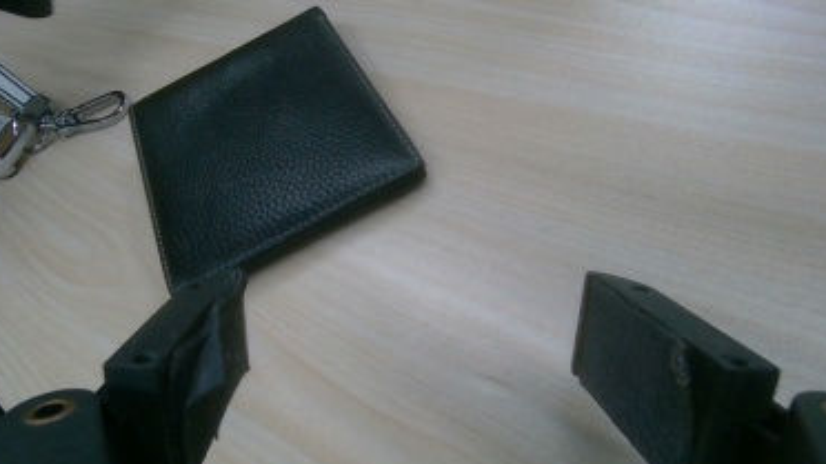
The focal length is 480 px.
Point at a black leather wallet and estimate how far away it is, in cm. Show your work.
Location: (276, 147)
Opposite edges: (152, 203), (373, 91)
Apparent size = √((373 − 152)² + (203 − 91)²) = 248 px
Actual size ≈ 10.0 cm
Distance from the camera = focal length × actual size ÷ apparent size = 480 × 10.0 ÷ 248 = 19.4 cm
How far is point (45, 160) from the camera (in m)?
0.258
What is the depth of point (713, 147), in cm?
14.8
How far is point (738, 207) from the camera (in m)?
0.137
